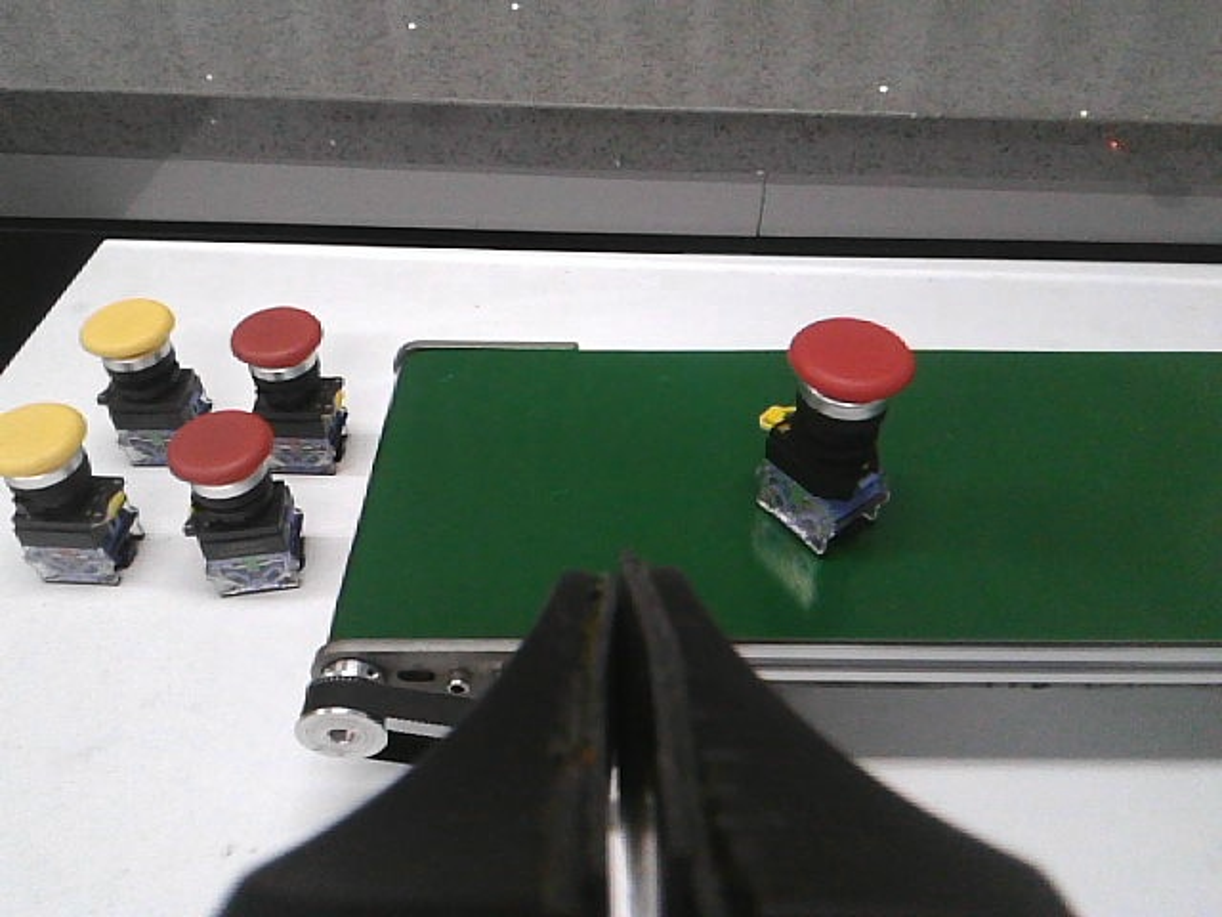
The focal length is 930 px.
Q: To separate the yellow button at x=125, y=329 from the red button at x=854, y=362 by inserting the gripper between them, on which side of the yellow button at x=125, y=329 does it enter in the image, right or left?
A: Right.
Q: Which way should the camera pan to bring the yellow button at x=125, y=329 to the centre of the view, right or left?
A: Left.
